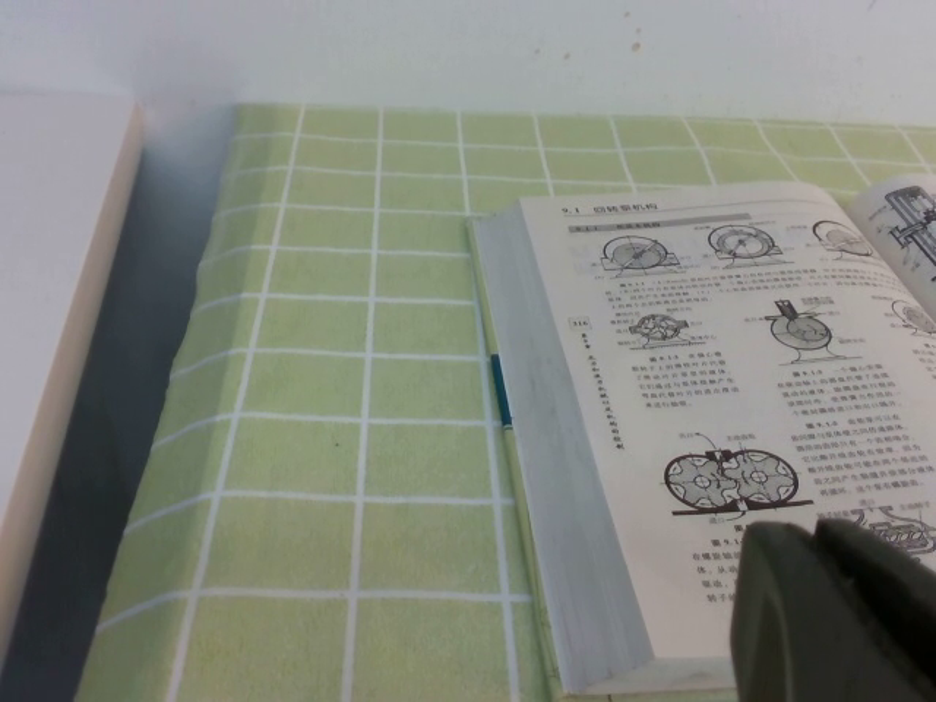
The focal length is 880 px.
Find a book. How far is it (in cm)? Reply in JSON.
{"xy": [712, 354], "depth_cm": 36.0}
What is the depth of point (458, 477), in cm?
32.9
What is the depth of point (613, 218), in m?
0.45
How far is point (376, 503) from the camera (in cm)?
31.7
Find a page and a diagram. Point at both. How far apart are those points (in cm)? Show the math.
Page: pixel (895, 212), depth ≈ 45.4 cm
Diagram: pixel (629, 255), depth ≈ 42.1 cm
Difference across the image ≈ 14.3 cm
Depth difference = 45.4 − 42.1 = 3.3 cm
Straight-line distance = √(difference across the image² + depth difference²) = √(14.3² + 3.3²) = 14.7 cm
